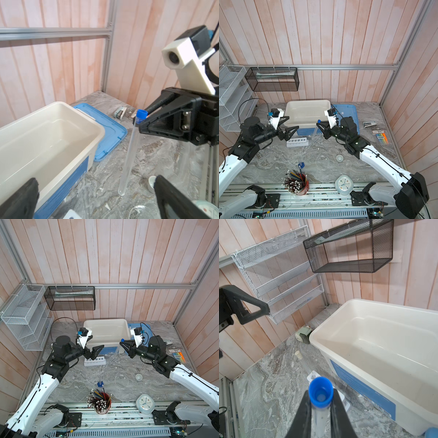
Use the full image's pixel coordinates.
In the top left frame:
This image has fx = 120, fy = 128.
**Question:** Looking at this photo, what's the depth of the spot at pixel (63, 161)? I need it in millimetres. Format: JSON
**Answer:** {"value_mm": 449}

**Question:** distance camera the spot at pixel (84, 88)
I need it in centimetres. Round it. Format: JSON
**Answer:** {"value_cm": 81}

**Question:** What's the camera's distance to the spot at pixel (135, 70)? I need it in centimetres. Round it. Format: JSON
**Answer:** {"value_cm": 81}

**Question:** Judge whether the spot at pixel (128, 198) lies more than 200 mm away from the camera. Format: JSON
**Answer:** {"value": true}

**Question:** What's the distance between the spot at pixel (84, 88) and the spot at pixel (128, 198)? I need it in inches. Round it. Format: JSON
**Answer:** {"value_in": 25}

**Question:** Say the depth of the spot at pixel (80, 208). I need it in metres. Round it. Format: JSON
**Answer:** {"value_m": 0.35}

